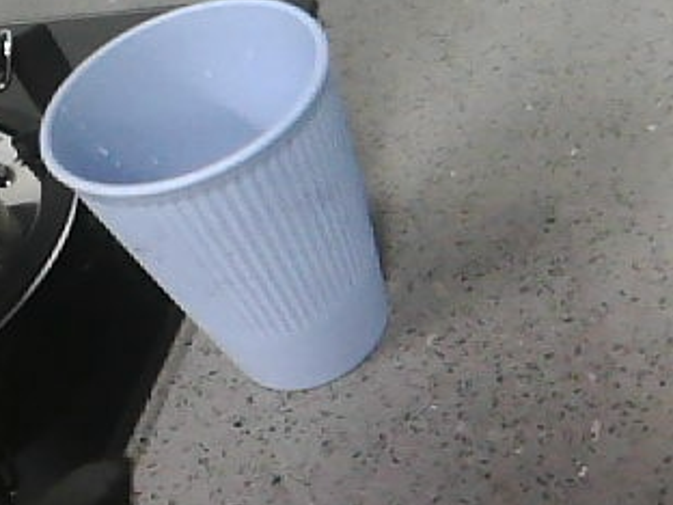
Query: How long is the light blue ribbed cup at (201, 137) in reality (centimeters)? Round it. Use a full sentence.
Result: Lengthwise, the light blue ribbed cup at (201, 137) comes in at around 12 centimeters.
